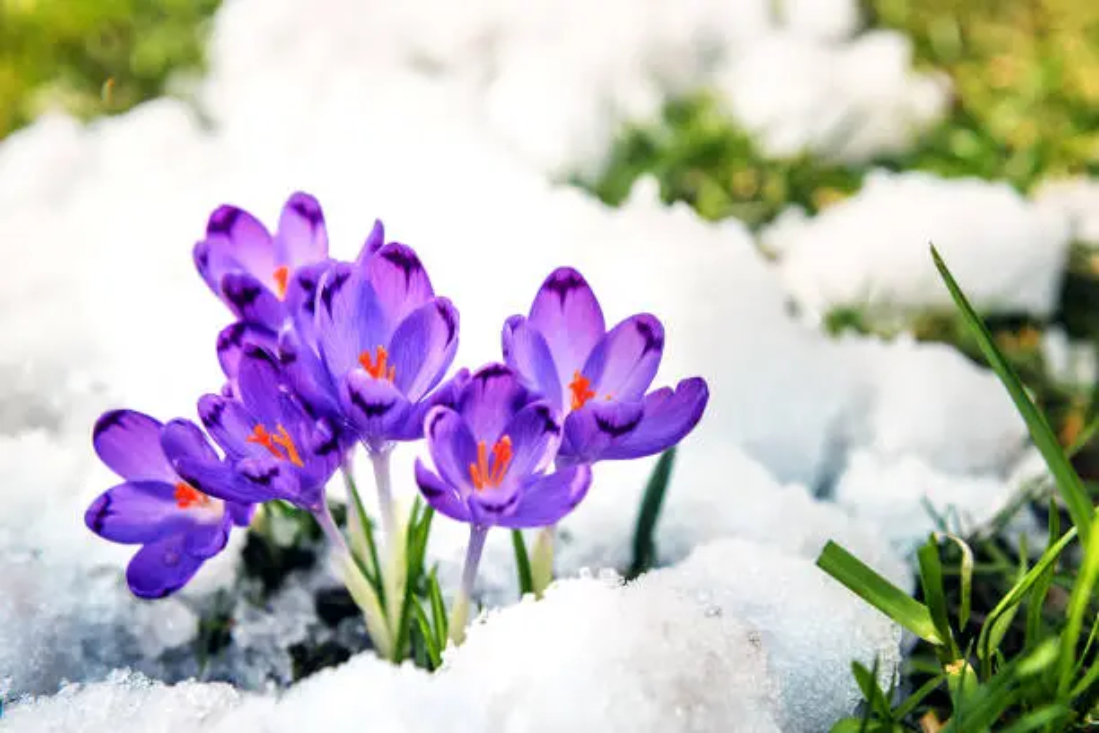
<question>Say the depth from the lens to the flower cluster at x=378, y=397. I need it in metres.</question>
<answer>0.378</answer>
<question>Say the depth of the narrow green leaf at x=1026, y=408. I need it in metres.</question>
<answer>0.416</answer>
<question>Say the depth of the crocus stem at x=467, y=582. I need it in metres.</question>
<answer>0.415</answer>
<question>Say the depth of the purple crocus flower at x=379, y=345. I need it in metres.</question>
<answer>0.395</answer>
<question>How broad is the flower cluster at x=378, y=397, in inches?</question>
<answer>5.4</answer>
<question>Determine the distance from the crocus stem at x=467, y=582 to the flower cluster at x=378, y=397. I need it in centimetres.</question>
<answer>6.1</answer>
